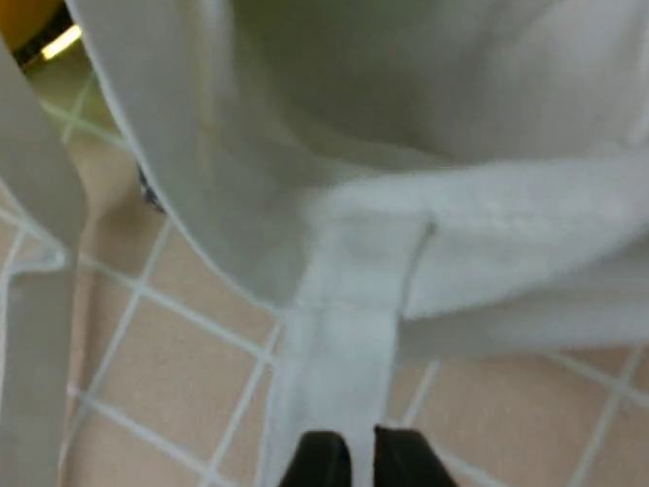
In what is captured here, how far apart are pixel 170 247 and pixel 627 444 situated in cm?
15.1

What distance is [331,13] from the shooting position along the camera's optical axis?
260mm

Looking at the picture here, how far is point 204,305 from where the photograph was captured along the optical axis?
0.276m

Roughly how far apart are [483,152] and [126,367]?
13.1cm

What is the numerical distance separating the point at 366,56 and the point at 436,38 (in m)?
0.021

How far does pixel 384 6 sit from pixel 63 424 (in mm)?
164

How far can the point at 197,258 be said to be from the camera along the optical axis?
10.98 inches

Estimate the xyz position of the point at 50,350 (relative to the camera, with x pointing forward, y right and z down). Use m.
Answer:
(0.276, -0.087, 0.034)

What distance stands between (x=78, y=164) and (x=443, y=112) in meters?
0.120

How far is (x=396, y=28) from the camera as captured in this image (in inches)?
10.13

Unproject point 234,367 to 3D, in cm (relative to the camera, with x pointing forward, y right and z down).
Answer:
(27.2, -2.8, 3.9)

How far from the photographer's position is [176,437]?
274 millimetres

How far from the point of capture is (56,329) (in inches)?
10.88

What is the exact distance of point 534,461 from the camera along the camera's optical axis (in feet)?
0.856

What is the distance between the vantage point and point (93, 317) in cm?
28.4

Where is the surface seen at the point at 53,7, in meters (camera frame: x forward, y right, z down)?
(0.250, -0.077, -0.067)

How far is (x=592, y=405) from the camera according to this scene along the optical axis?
260mm

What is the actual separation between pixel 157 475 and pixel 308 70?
13.4 centimetres
